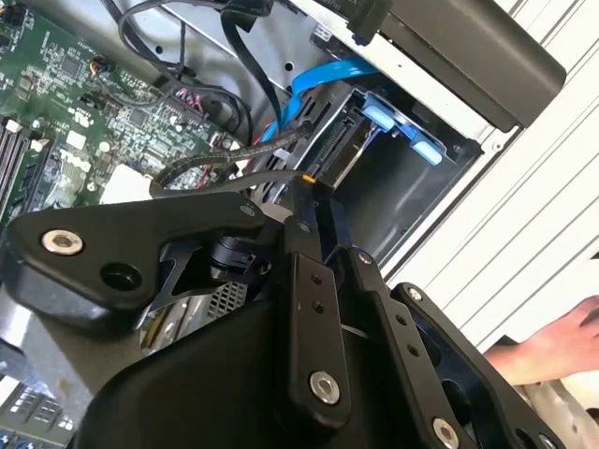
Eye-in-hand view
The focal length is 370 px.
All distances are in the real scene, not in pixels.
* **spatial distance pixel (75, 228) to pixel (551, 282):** 48.1 centimetres
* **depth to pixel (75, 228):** 7.3 centimetres
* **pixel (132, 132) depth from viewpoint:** 31.7 centimetres
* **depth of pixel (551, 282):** 41.5 centimetres
